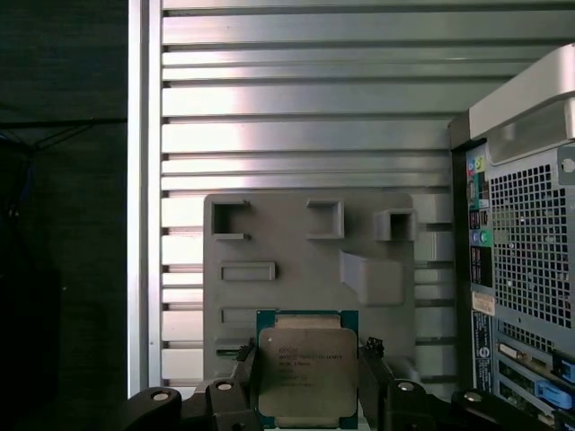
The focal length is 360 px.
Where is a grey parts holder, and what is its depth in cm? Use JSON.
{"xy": [314, 255], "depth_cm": 36.8}
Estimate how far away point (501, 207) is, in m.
0.302
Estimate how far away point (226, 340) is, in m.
0.357
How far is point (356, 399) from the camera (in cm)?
15.2
